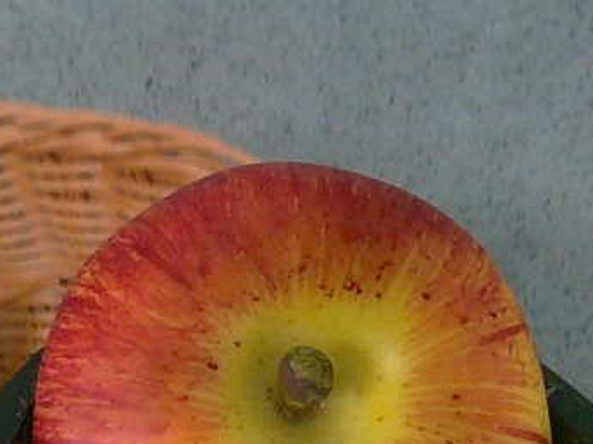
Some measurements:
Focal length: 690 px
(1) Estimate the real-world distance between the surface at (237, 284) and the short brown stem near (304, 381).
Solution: My estimate is 1.3 centimetres.
